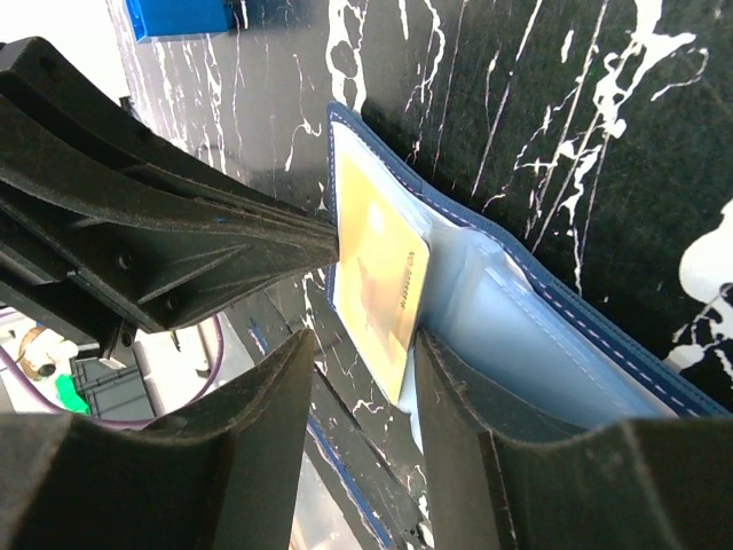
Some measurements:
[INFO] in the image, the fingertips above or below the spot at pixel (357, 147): below
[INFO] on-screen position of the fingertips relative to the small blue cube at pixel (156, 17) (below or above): below
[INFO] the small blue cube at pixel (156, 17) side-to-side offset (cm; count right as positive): -9
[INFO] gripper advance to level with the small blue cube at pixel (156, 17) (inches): 5
